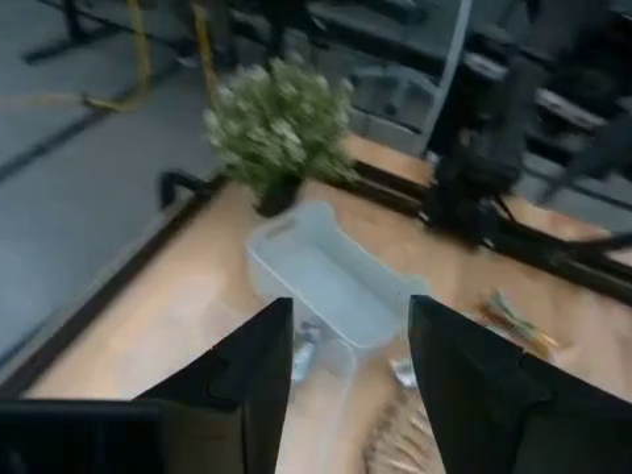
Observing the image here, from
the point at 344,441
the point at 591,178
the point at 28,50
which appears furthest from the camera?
the point at 28,50

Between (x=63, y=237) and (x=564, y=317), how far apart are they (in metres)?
1.667

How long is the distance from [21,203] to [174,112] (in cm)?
98.2

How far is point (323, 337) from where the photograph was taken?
452 mm

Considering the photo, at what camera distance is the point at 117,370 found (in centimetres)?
44.4

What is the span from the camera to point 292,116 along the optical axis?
515mm

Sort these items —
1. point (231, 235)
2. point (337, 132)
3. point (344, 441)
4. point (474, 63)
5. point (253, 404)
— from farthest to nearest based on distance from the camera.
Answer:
point (231, 235) > point (337, 132) > point (344, 441) > point (474, 63) > point (253, 404)

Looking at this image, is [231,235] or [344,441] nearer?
[344,441]

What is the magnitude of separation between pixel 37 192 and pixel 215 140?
1.586m

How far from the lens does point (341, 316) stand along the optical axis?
54.4 cm

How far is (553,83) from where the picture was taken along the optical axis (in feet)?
1.044

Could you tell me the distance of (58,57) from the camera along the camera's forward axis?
2.559 metres

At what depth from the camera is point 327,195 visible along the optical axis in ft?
2.346

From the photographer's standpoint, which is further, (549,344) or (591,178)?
(549,344)

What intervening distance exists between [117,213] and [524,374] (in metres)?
1.898

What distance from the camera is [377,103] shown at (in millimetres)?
3036

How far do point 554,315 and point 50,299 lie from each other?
148.6cm

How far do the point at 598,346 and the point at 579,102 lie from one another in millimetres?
433

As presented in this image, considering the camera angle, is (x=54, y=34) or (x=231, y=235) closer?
(x=231, y=235)

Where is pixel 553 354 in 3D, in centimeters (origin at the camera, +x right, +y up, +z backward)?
(31.7, -15.8, -57.7)

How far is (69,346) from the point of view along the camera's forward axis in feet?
1.468

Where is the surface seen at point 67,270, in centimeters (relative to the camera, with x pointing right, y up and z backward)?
(-90.7, -12.3, -150.9)

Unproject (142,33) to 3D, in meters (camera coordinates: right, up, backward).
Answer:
(-1.236, 1.449, -2.981)
